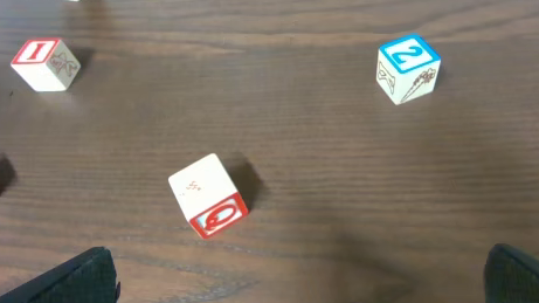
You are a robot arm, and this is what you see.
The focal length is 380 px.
<question>Rotating the picture 90 degrees counterclockwise, which would sit farther left, the block at [208, 197] or the white cube at [408, 63]?</question>
<answer>the white cube</answer>
<question>To push the white cube at [408, 63] off the farther of the photo's left and right edges, which side of it do I poke, left or right?</question>
<answer>right</answer>
<question>Picture this frame reflected across its horizontal center line. On which side of the white cube at [408, 63], right or left, does the block at [208, 197] land?</question>
<answer>left</answer>
